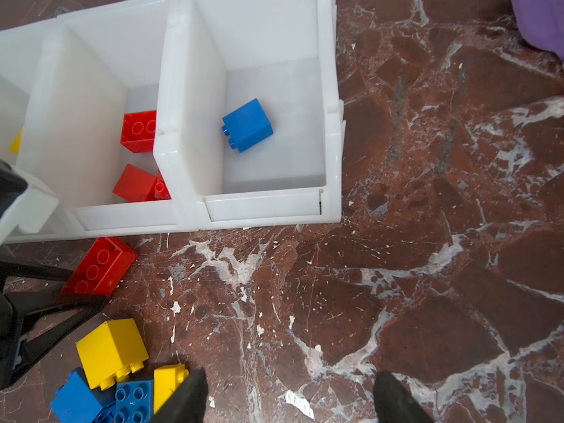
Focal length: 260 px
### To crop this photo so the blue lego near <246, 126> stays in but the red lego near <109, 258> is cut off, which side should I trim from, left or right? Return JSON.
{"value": "left"}

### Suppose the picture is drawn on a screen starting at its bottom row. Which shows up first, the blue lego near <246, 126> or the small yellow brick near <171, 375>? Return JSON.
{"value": "the small yellow brick"}

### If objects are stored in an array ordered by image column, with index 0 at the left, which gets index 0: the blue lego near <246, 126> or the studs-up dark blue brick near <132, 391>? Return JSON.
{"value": "the studs-up dark blue brick"}

